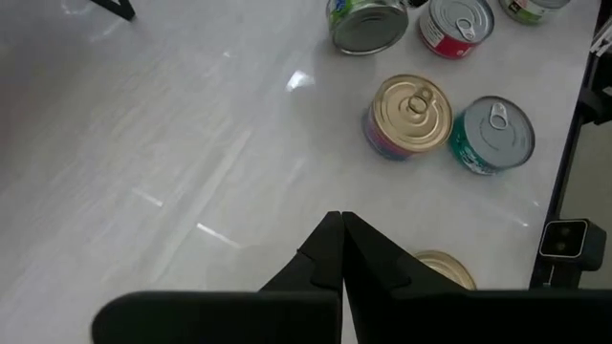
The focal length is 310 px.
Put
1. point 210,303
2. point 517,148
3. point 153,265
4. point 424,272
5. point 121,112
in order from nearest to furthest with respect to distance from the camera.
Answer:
point 210,303 < point 424,272 < point 153,265 < point 121,112 < point 517,148

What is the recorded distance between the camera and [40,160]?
284mm

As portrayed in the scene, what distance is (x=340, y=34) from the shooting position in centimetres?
33.0

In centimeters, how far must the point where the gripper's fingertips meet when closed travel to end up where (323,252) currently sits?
3.7

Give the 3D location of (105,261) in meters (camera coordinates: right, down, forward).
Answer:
(-0.180, 0.077, 0.273)

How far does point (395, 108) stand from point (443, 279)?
279 mm

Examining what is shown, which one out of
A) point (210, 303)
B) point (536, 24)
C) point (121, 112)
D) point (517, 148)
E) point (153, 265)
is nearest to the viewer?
point (210, 303)

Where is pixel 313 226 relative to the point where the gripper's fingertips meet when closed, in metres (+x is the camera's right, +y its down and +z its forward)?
(-0.005, 0.033, 0.203)

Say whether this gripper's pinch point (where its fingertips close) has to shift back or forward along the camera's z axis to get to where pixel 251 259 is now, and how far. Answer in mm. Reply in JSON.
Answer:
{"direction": "forward", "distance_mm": 185}

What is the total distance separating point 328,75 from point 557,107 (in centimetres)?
31.3

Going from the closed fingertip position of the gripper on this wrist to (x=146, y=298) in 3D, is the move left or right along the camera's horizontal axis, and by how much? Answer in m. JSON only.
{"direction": "left", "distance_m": 0.028}

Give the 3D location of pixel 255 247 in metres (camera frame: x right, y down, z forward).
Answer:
(-0.050, 0.070, 0.298)

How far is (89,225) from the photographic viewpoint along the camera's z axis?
0.28 m

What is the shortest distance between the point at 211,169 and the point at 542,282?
375mm

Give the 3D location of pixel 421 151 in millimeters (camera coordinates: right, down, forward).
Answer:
(113, -24, 310)

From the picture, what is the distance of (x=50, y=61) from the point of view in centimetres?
30.7

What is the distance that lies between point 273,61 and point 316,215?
180mm

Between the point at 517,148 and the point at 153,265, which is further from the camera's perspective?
the point at 517,148

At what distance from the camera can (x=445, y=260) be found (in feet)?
0.92

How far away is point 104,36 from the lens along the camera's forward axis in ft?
1.06

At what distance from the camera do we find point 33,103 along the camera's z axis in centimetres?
29.5

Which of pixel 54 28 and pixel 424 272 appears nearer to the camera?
pixel 424 272

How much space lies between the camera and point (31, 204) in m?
0.27

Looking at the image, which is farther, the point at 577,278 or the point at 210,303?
the point at 577,278

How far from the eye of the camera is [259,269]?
294mm

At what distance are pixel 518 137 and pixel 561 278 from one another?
0.513 feet

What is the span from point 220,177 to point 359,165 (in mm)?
146
